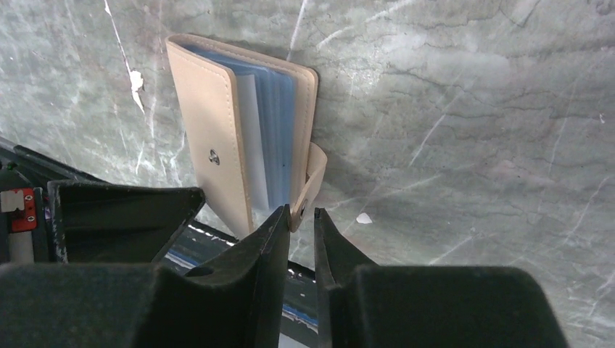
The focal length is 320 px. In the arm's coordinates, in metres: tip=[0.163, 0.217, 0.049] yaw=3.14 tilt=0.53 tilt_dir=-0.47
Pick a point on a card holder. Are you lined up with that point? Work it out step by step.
Card holder: pixel (204, 79)
Going straight down, the gripper lands at: (336, 167)
Gap right in the picture ≈ -0.051 m
Gap up in the picture ≈ 0.054 m
Picture right, in the arm's axes = (cos(yaw), sin(yaw)) = (cos(3.14), sin(3.14)) = (-1.000, 0.002)
Picture up, in the arm's axes = (-sin(yaw), cos(yaw)) = (-0.002, -1.000)
Move = gap right · picture right + gap up · picture up = -0.051 · (-1.000, 0.002) + 0.054 · (-0.002, -1.000) = (0.051, -0.054) m
Target = tip + move = (0.163, 0.217) + (0.051, -0.054) = (0.214, 0.163) m
Distance to move = √(0.051² + (-0.054)²) = 0.074 m
Lined up (within 0.02 m)? 0.074 ≥ 0.02, so no
